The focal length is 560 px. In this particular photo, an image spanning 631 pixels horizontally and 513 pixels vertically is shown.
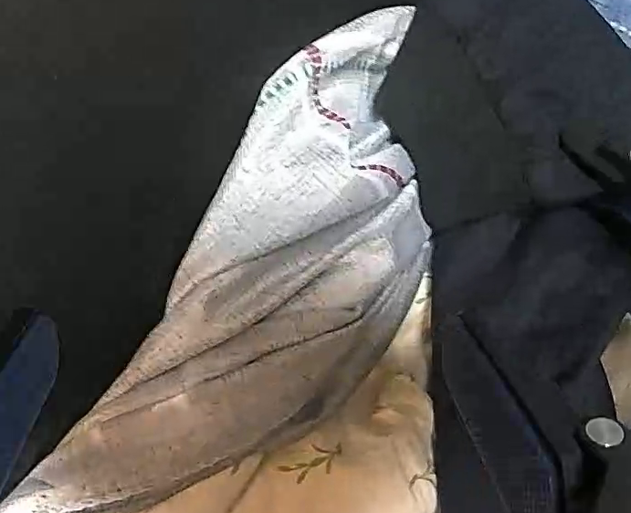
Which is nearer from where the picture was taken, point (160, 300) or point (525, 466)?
point (525, 466)

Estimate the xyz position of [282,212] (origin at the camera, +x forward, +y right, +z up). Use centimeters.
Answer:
(18.0, -1.0, 1.4)

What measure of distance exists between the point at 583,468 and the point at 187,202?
0.135 meters

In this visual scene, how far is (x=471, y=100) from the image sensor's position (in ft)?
0.675

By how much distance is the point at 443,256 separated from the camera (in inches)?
8.64

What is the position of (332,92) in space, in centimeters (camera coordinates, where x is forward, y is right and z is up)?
(19.5, 0.7, 5.7)

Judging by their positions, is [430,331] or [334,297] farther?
[430,331]

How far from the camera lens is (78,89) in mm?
149

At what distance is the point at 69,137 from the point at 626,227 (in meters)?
0.211

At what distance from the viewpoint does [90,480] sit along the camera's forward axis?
152 millimetres

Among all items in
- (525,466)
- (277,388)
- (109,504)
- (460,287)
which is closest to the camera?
(525,466)

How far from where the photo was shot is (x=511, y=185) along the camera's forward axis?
0.208m

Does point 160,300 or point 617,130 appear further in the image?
point 617,130

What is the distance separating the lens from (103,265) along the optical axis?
157 millimetres

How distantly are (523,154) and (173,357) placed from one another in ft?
0.476

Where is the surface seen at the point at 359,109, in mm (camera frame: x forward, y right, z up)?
(202, 16, 53)

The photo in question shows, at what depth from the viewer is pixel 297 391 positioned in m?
0.187

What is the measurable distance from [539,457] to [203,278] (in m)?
0.117

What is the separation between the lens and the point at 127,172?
6.30 inches

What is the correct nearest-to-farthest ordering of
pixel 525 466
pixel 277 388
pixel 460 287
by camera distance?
pixel 525 466, pixel 277 388, pixel 460 287

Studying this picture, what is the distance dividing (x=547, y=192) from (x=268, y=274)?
0.112m

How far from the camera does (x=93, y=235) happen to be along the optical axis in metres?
0.155
